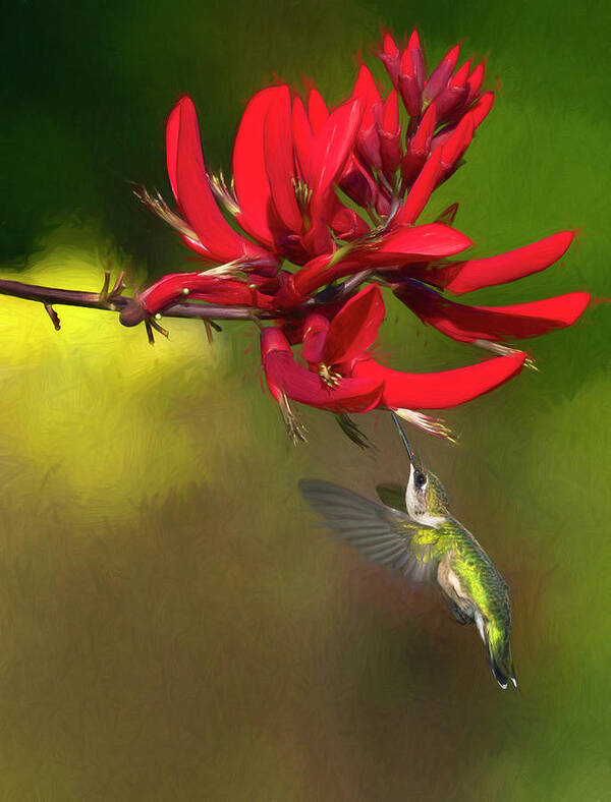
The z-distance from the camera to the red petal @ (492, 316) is 31 cm.
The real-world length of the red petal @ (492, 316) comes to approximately 5 cm.
